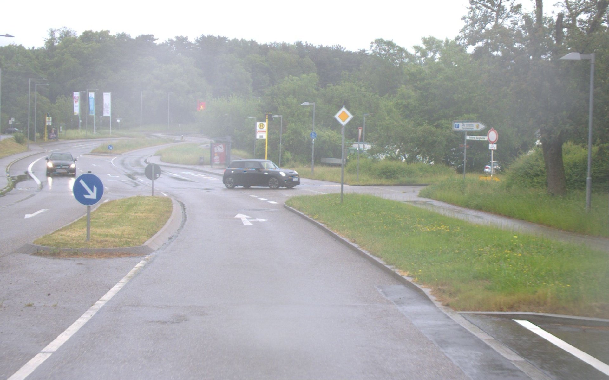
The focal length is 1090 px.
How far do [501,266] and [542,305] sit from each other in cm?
365

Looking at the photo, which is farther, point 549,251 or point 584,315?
point 549,251

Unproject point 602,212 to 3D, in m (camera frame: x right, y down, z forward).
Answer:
(6.78, 0.59, 24.55)

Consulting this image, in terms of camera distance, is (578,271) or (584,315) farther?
(578,271)

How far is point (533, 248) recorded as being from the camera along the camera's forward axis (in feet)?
55.3

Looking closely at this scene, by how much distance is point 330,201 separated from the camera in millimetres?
34331

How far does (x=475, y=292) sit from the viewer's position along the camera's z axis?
12302mm

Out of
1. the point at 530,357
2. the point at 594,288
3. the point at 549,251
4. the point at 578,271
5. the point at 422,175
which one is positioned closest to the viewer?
the point at 530,357

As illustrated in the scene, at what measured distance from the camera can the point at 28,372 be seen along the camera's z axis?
327 inches

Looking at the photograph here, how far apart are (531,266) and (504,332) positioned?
3.00 metres

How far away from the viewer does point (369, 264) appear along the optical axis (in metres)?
17.7

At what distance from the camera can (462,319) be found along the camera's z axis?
11.5 meters

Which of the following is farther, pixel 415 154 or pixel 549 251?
pixel 415 154

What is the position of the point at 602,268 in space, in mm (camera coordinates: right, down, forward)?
(3701, 1014, 13407)

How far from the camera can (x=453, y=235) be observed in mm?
19750

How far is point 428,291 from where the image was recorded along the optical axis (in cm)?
1307

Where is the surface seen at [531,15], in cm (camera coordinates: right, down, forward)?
(628, -466, 2981)

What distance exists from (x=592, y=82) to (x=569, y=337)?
70.1ft

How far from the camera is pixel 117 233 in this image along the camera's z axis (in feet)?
73.1

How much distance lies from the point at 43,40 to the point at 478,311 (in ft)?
35.8

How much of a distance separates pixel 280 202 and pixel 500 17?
1108 centimetres

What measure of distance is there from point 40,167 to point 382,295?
333 inches

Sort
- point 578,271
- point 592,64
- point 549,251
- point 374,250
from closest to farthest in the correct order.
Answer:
point 578,271, point 549,251, point 374,250, point 592,64
